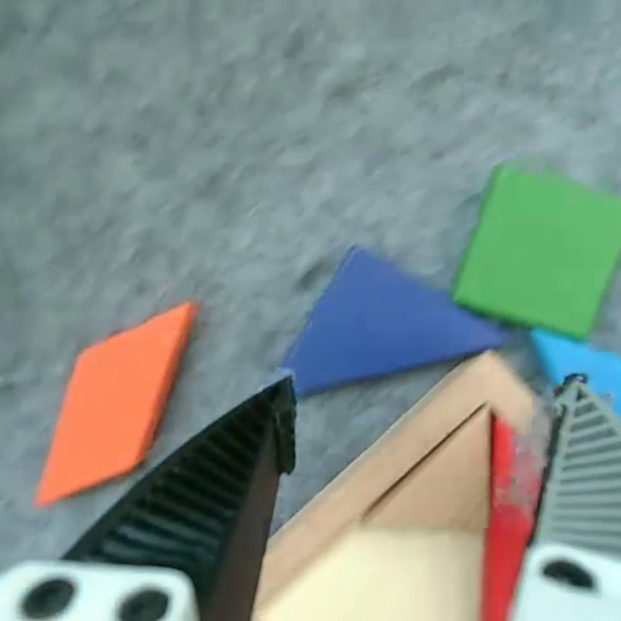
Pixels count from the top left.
[request] What distance separates the green square from the camera? Tell me briefly.
[reply] Depth: 14.1 centimetres.
[request] Determine the physical width of the green square. Tell me briefly.
[reply] roughly 3.4 centimetres
[request] Distance, the dark blue triangle located at <383, 325> to the light blue triangle located at <616, 381>? Tell me briefly.
[reply] I get 6.0 centimetres.
